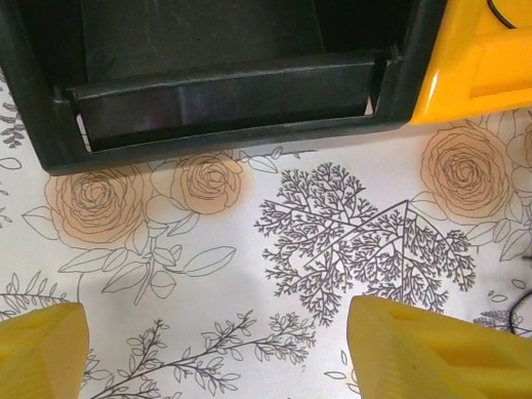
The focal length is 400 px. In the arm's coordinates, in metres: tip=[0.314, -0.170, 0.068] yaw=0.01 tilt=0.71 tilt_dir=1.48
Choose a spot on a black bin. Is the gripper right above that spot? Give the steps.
Black bin: pixel (186, 29)
Going straight down, the gripper lands at: (203, 304)
Error right in the image: about -0.007 m
Error up in the image: about 0.108 m
Image right, in the arm's axes = (cos(yaw), sin(yaw)) = (cos(0.01), sin(0.01)) = (1.000, 0.010)
Image up, in the arm's axes = (-sin(yaw), cos(yaw)) = (-0.010, 1.000)
Move = error right * image right + error up * image up = -0.007 * (1.000, 0.010) + 0.108 * (-0.010, 1.000) = (-0.008, 0.108) m
New position = tip + move = (0.314, -0.170) + (-0.008, 0.108) = (0.306, -0.062) m
Length of the move = sqrt((-0.008)^2 + 0.108^2) = 0.108 m
Lined up (within 0.02 m)? 0.108 >= 0.02, so no
